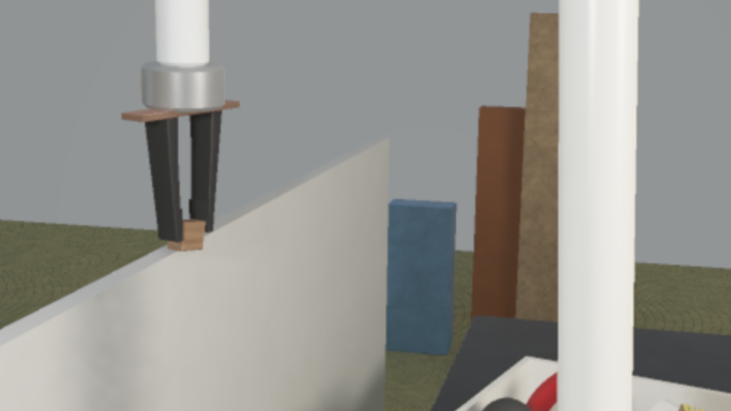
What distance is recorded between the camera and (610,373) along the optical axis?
605 millimetres

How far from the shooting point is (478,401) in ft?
3.67

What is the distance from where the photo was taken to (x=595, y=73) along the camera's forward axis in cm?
58.0

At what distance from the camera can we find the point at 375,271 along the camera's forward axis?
5.850ft

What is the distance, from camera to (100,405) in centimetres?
82.0
